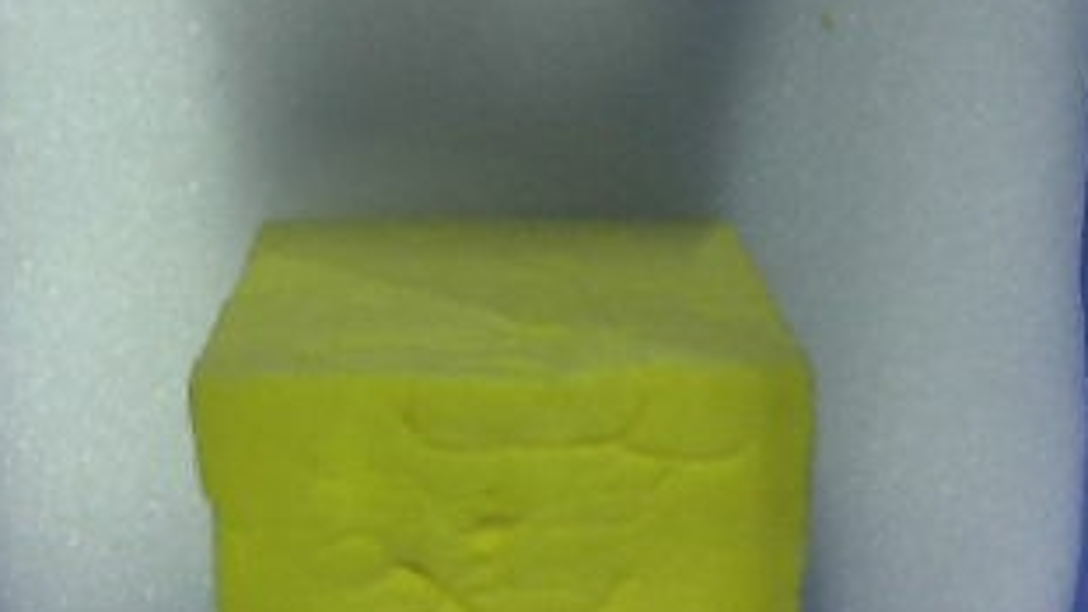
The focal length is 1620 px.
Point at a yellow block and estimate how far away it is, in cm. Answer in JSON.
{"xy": [505, 456], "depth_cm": 15.9}
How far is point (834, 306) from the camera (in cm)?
21.8
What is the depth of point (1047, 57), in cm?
21.1
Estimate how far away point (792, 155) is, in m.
0.214
